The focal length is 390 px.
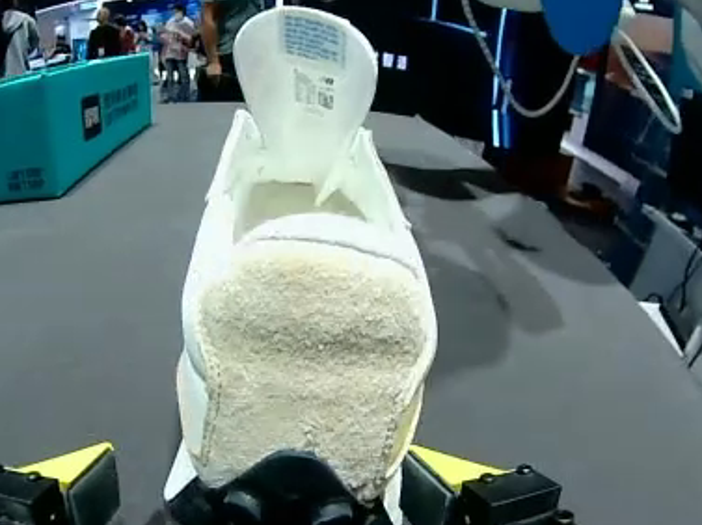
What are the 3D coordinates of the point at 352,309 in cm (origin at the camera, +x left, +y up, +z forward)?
(0.0, -0.8, 6.6)

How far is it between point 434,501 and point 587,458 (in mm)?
150

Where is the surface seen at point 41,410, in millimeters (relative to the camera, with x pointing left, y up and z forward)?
(148, -70, 138)

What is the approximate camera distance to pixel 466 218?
415 mm

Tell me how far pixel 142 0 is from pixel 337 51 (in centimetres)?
735.9

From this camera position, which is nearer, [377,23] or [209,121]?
[209,121]

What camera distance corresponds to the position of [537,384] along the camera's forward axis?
0.22 m

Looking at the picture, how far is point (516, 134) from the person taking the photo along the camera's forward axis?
2475 millimetres

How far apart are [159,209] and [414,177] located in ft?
1.04

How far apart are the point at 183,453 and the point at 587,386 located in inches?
9.61

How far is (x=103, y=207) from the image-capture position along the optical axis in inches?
12.83

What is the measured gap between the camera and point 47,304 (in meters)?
0.20

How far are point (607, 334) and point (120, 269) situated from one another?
1.270 ft

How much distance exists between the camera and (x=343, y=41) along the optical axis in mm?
156

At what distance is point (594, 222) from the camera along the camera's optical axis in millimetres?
3132

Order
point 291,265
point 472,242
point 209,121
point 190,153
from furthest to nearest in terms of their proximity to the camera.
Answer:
point 209,121 > point 190,153 > point 472,242 > point 291,265

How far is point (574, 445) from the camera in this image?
178 mm

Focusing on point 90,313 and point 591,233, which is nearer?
point 90,313

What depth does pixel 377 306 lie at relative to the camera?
67 mm

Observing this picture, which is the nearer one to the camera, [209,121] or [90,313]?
[90,313]

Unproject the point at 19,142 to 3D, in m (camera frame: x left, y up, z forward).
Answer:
(0.335, 0.143, 0.291)

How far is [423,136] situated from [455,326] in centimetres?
59.0

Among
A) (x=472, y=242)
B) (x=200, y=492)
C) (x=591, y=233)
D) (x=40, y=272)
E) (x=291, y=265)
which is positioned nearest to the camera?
(x=291, y=265)
